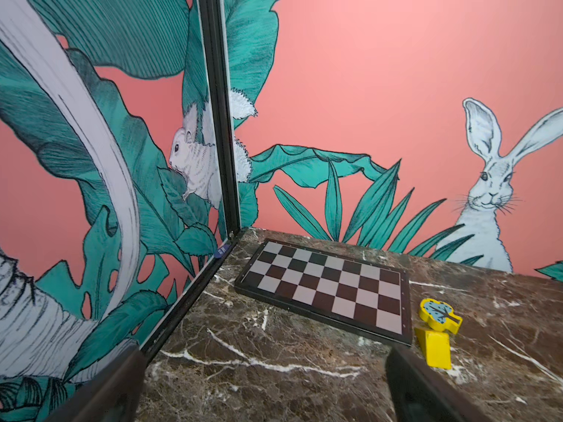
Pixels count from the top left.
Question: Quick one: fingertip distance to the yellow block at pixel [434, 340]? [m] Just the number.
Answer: 0.359

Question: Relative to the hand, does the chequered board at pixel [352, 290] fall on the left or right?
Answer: right

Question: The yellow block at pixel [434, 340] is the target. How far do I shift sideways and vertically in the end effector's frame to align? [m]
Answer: right: 0.234, then down: 0.210

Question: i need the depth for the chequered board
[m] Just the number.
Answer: 0.421

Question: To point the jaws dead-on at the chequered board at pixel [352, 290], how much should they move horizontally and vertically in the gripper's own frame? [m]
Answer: right: 0.148, then down: 0.204

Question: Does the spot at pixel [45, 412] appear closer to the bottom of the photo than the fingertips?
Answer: yes

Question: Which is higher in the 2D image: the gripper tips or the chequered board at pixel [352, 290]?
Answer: the chequered board at pixel [352, 290]

